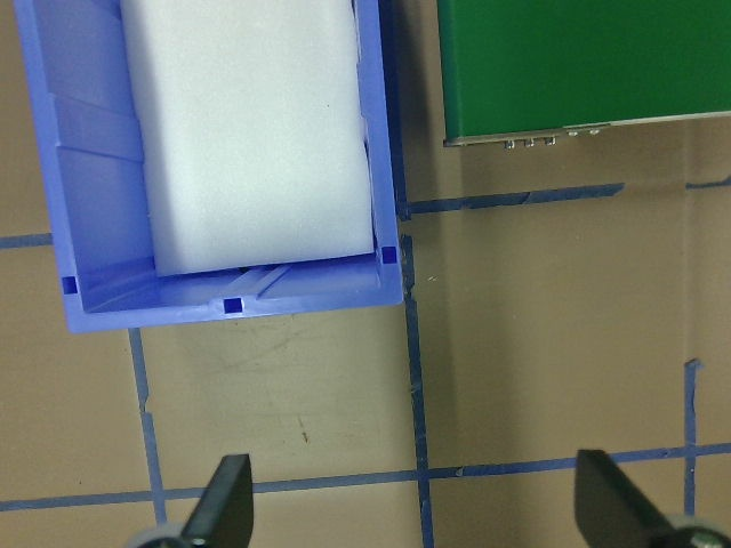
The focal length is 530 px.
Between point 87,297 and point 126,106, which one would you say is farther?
point 126,106

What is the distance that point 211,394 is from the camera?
0.47m

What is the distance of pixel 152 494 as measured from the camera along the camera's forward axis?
48.5 centimetres

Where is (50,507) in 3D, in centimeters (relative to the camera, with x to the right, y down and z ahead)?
(-29.7, 21.7, 48.9)

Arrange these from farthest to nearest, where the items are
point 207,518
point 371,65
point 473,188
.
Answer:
point 473,188 → point 371,65 → point 207,518

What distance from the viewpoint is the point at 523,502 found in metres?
0.48

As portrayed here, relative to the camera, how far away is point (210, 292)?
36.4 centimetres

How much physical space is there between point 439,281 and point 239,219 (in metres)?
0.17

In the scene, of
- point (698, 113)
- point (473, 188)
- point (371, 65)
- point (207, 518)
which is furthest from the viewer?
point (473, 188)

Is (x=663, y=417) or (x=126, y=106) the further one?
(x=663, y=417)

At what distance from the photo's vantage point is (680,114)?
0.36 m

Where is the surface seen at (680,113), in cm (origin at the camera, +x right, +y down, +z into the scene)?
(21.3, -11.1, 36.3)

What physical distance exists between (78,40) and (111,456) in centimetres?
34.9

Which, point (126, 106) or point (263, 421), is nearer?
point (126, 106)

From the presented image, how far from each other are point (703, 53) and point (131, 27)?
1.339 ft

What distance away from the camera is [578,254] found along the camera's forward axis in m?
0.45

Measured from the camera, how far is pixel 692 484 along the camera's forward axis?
18.73 inches

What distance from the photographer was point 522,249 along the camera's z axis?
44.7cm

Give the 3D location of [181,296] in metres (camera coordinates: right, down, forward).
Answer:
(-0.127, 0.015, 0.356)

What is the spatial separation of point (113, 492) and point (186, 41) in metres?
0.40

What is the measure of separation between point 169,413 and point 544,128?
15.38 inches

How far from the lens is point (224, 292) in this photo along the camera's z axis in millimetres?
343

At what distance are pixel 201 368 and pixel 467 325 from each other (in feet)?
0.78
